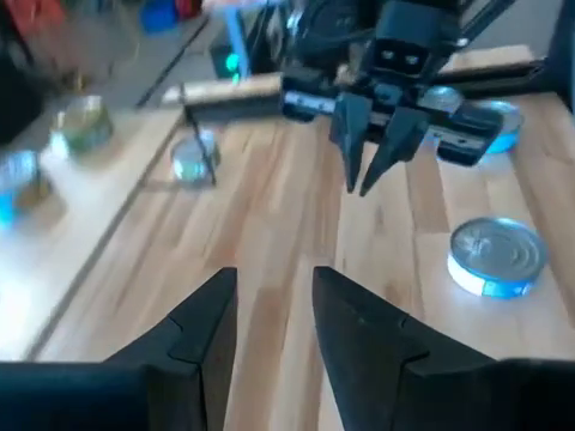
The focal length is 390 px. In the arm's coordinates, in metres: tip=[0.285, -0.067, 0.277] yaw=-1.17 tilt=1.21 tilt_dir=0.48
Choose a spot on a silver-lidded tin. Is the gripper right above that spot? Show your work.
Silver-lidded tin: pixel (498, 253)
Going straight down, the gripper lands: below the picture
Gap right in the picture ≈ 0.198 m
Gap up in the picture ≈ 0.202 m
Picture right, in the arm's axes = (cos(yaw), sin(yaw)) = (cos(-1.17), sin(-1.17)) = (0.390, -0.921)
Picture up, in the arm's axes = (-sin(yaw), cos(yaw)) = (0.921, 0.390)
Move = gap right × picture right + gap up × picture up = 0.198 × (0.390, -0.921) + 0.202 × (0.921, 0.390) = (0.263, -0.104) m
Target = tip + move = (0.285, -0.067) + (0.263, -0.104) = (0.548, -0.171) m
Length of the move = √(0.263² + (-0.104)²) = 0.283 m
Lined up (within 0.02 m)? 0.283 ≥ 0.02, so no
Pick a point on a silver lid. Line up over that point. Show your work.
Silver lid: pixel (14, 174)
Going straight down, the gripper lands: below the picture
Gap right in the picture ≈ -0.309 m
Gap up in the picture ≈ 0.304 m
Picture right, in the arm's axes = (cos(yaw), sin(yaw)) = (cos(-1.17), sin(-1.17)) = (0.390, -0.921)
Picture up, in the arm's axes = (-sin(yaw), cos(yaw)) = (0.921, 0.390)
Move = gap right × picture right + gap up × picture up = -0.309 × (0.390, -0.921) + 0.304 × (0.921, 0.390) = (0.159, 0.403) m
Target = tip + move = (0.285, -0.067) + (0.159, 0.403) = (0.444, 0.336) m
Length of the move = √(0.159² + 0.403²) = 0.433 m
Lined up already (within 0.02 m)? 0.433 ≥ 0.02, so no
